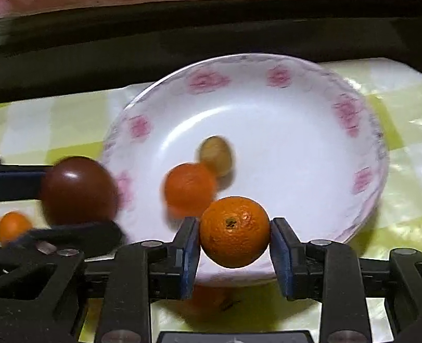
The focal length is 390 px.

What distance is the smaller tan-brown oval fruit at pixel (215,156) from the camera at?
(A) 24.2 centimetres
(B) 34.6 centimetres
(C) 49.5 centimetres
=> (A)
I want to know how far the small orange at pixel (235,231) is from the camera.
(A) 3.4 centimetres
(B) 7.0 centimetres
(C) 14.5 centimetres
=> (C)
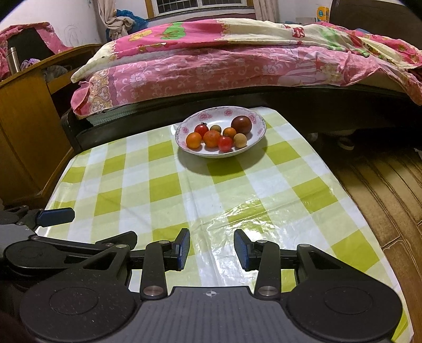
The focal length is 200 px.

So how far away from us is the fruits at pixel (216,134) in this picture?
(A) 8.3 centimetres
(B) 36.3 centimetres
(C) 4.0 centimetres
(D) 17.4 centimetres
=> (B)
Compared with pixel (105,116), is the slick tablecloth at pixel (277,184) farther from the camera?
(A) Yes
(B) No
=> (B)
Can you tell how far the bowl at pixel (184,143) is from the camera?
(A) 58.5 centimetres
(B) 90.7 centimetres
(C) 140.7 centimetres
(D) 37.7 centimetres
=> (D)
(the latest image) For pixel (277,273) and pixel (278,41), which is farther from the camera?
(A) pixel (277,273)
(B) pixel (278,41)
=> (B)
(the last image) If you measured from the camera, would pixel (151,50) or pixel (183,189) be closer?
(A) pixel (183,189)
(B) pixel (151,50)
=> (A)
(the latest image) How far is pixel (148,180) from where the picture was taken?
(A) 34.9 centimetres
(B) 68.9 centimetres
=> (A)
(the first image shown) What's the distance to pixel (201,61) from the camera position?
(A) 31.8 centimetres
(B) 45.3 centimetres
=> (A)
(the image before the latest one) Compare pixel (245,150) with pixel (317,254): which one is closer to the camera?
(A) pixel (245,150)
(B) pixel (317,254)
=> (B)
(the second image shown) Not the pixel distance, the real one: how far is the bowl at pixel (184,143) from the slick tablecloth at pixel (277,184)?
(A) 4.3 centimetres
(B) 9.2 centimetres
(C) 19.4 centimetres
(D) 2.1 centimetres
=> (C)
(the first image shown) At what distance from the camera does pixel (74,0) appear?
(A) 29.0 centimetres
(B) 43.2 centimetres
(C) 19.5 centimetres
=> (A)
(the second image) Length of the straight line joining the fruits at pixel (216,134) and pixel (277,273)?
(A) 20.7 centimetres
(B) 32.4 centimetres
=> (B)
